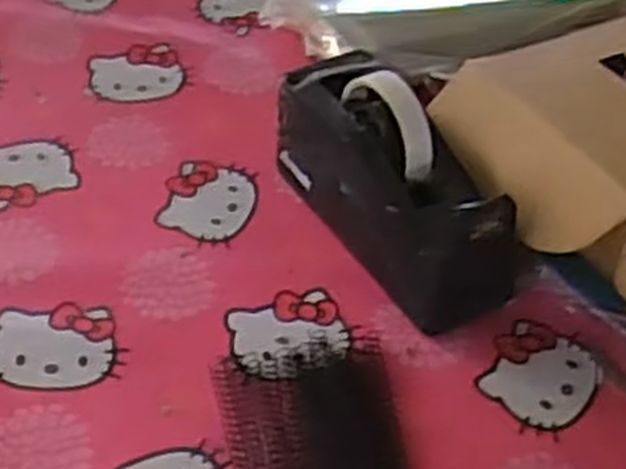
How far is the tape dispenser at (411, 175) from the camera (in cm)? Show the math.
Edges: (295, 70), (499, 308)
Real size: about 22.1 cm
Size in pixels = sqrt((499 - 295)^2 + (308 - 70)^2) = 313 px
Focal length: about 1010 px
Distance = focal length * real size / size in pixels = 1010 * 22.1 / 313 = 71.3 cm
